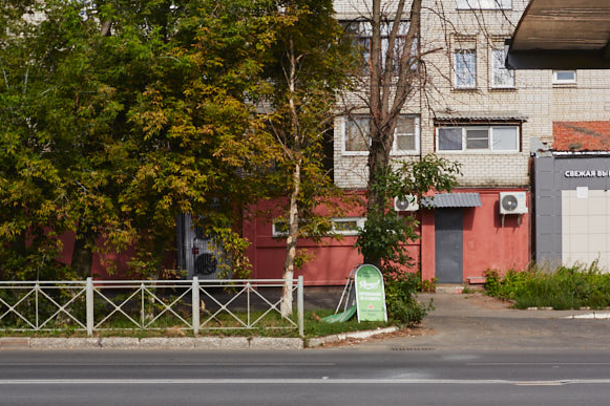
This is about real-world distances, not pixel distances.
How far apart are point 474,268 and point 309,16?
46.0 ft

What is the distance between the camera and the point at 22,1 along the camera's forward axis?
2367 centimetres

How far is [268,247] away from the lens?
3310 centimetres

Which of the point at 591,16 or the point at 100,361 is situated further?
the point at 100,361

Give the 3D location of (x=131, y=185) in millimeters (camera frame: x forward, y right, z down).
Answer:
(20873, -3519, -347)

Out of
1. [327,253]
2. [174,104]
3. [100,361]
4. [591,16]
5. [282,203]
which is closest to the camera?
[591,16]

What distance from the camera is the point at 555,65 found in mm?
7832

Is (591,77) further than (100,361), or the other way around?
(591,77)

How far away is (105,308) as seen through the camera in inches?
863

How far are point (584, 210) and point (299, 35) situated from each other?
14789 millimetres

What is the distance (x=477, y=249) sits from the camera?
34780mm

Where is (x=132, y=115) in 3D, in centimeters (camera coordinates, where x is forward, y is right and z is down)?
(2078, -346, -174)

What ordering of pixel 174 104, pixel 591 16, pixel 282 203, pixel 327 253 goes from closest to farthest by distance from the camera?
pixel 591 16 < pixel 174 104 < pixel 282 203 < pixel 327 253

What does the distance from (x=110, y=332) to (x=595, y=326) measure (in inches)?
416

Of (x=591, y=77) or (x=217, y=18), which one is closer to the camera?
(x=217, y=18)

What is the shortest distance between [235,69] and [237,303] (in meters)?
5.11

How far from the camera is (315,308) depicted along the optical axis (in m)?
25.4

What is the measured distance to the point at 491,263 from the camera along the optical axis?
34650 mm

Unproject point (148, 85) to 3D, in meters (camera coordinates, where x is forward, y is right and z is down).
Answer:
(21.51, -3.25, -2.43)

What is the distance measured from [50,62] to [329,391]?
42.4 feet

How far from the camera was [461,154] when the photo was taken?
3460 centimetres

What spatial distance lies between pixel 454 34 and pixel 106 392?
55.0 ft

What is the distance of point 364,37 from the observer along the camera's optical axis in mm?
30253
